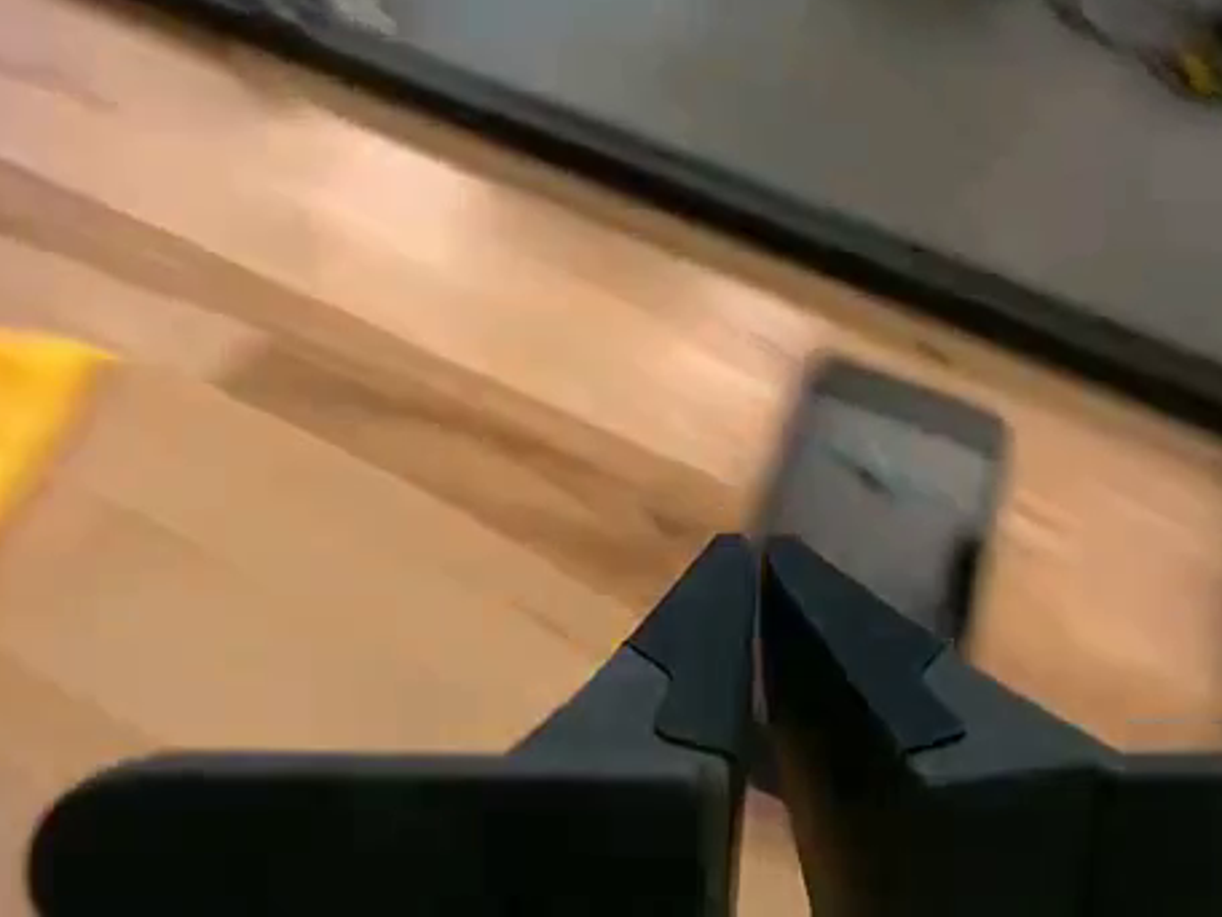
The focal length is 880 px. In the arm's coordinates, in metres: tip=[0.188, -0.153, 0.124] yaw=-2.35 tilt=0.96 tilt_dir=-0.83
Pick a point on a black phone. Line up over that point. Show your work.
Black phone: pixel (893, 500)
Where the gripper would land: (699, 811)
Offset right in the image ≈ 0.064 m
Offset up in the image ≈ 0.096 m
Image right, in the arm's axes = (cos(yaw), sin(yaw)) = (cos(-2.35), sin(-2.35)) = (-0.703, -0.711)
Image up, in the arm's axes = (-sin(yaw), cos(yaw)) = (0.711, -0.703)
Move = offset right × image right + offset up × image up = 0.064 × (-0.703, -0.711) + 0.096 × (0.711, -0.703) = (0.023, -0.113) m
Target = tip + move = (0.188, -0.153) + (0.023, -0.113) = (0.211, -0.266) m
Length of the move = √(0.023² + (-0.113)²) = 0.115 m
Lined up to begin with (within 0.02 m)? 0.115 ≥ 0.02, so no
